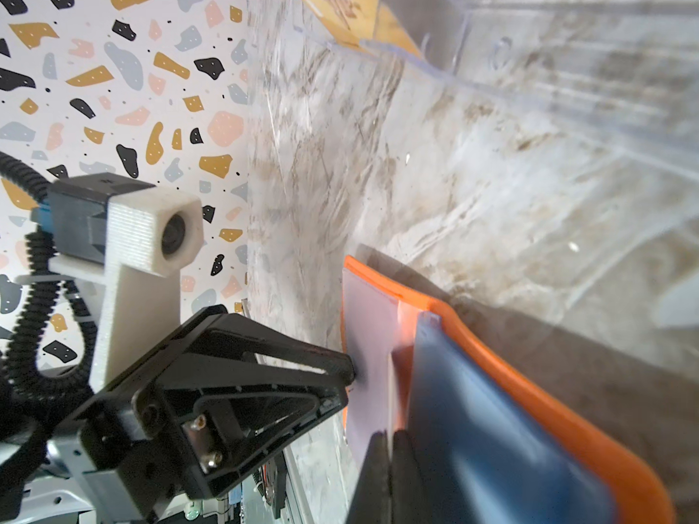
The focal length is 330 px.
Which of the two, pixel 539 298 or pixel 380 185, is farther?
pixel 380 185

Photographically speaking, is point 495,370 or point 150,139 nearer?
point 495,370

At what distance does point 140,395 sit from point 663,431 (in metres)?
0.17

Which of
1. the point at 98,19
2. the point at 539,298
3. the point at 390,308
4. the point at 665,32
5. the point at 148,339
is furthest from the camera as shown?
the point at 98,19

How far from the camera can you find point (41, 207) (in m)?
0.16

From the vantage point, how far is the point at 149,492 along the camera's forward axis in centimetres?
15.3

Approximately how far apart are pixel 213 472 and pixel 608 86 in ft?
0.65

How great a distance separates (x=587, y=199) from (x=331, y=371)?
14.2 cm

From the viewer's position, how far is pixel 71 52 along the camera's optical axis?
541mm

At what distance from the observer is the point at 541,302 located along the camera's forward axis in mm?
76

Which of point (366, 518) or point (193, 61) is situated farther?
point (193, 61)

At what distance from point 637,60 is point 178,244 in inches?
6.84

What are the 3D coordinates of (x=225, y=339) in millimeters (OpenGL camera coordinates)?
(-65, -39, -187)

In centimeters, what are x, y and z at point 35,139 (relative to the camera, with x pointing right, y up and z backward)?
(-46.2, 17.2, -55.6)

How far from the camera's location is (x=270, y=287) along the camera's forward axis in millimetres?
423

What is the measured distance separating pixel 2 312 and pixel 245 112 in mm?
491

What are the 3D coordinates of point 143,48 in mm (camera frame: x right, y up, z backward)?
(-319, 316, -564)

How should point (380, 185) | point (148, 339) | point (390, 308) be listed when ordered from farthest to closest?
point (148, 339) > point (380, 185) > point (390, 308)

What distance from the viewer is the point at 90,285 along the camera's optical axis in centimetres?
17.1

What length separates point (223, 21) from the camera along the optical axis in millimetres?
585

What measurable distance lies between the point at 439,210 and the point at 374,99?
7.2cm

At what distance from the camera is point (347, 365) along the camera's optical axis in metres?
0.17

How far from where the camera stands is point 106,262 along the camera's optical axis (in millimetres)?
149
